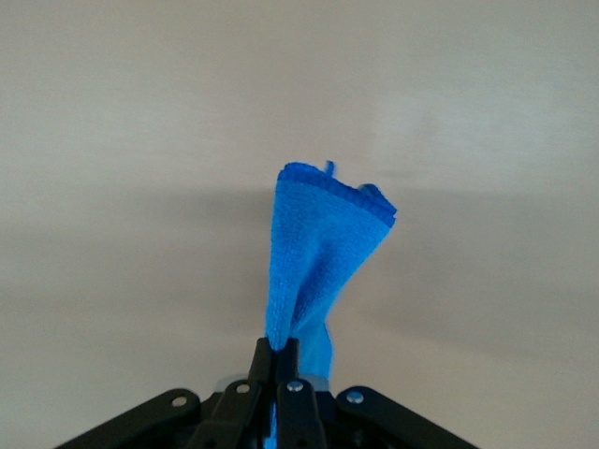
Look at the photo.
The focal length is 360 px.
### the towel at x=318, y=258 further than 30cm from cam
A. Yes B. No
B. No

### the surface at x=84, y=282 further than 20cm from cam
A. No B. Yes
B. Yes

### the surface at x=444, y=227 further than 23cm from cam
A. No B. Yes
B. Yes

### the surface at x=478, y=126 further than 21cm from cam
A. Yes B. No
A. Yes

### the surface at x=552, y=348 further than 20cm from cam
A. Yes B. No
A. Yes

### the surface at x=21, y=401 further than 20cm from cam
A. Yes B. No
A. Yes

